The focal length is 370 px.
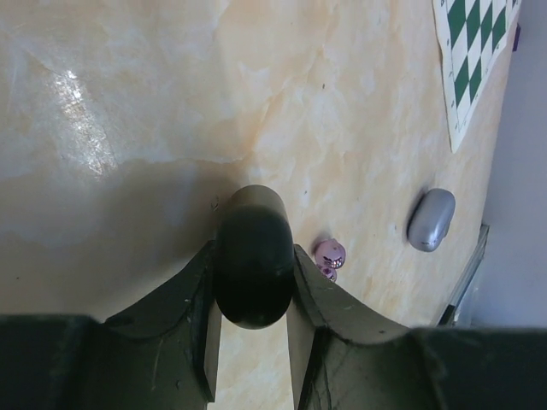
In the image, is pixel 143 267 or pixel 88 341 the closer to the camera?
pixel 88 341

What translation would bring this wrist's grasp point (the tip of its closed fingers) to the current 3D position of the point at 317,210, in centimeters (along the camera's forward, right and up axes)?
(6.7, 3.4, 1.6)

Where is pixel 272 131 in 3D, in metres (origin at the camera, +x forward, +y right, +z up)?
(0.166, -0.001, 0.033)

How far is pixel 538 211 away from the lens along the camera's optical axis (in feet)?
2.271

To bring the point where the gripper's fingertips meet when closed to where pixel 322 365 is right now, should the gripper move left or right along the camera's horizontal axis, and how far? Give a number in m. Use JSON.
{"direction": "right", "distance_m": 0.018}

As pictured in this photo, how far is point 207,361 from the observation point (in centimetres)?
9.8

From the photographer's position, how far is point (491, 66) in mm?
450

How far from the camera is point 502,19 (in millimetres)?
434

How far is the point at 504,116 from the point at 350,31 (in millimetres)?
565

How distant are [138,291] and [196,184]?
0.044 m

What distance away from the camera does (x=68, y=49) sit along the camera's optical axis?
0.093m

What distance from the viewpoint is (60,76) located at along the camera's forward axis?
0.305 ft

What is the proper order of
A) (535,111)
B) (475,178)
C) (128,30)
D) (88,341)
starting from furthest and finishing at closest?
(535,111) > (475,178) > (128,30) > (88,341)

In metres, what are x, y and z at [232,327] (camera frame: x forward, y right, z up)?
(0.179, -0.021, -0.060)

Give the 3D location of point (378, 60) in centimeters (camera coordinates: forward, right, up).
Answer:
(22.8, 6.3, 8.8)

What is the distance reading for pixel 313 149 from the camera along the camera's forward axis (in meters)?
0.195

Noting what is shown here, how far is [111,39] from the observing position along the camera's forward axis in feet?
0.331

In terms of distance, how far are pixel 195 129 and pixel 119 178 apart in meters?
0.034

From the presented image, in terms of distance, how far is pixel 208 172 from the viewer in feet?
0.467

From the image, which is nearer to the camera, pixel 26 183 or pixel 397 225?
pixel 26 183

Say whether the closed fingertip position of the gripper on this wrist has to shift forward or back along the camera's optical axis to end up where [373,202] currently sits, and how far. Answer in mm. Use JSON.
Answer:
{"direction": "forward", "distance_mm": 129}

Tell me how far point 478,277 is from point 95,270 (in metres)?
0.851

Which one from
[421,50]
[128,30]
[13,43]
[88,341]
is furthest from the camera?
[421,50]

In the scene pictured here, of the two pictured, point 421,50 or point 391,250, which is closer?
point 421,50

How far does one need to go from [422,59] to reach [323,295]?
25.3 cm

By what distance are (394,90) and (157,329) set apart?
240 millimetres

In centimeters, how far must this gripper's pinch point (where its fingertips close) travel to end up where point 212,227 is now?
2.0
